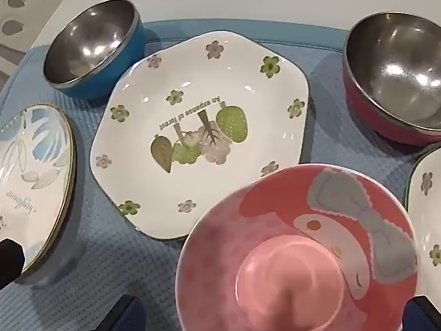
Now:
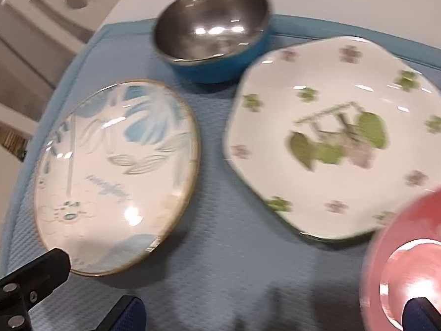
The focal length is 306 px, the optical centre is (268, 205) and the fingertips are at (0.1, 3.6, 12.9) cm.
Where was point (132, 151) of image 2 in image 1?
[37, 168]
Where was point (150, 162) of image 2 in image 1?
[48, 176]
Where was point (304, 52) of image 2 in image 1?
[168, 56]
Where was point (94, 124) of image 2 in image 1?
[12, 146]
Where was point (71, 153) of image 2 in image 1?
out of view
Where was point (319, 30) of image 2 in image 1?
[199, 29]
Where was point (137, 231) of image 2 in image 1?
[37, 239]
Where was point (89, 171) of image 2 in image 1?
[9, 188]
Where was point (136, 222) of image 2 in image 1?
[37, 231]
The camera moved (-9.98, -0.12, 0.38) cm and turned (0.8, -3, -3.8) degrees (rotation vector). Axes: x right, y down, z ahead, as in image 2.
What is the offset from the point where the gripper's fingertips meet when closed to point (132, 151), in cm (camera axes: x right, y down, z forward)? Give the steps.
In image 1: (37, 168)
Lens distortion: too large to triangulate
Depth ≈ 25.5 cm
Right of the camera ≈ -12.4 cm
Down from the camera ≈ -4.9 cm
From the fingertips = (right, down, depth) - fingertips = (-12.4, -4.9, 25.5) - (0.1, 3.6, 12.9) = (-12.5, -8.5, 12.6) cm
Between the fingers? no
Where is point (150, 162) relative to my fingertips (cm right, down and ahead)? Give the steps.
In image 1: (48, 176)
Lens distortion: too large to triangulate
Depth ≈ 24.9 cm
Right of the camera ≈ -10.2 cm
Down from the camera ≈ -3.8 cm
From the fingertips = (right, down, depth) - fingertips = (-10.2, -3.8, 24.9) - (0.1, 3.6, 12.9) = (-10.3, -7.4, 12.0) cm
Between the fingers? no
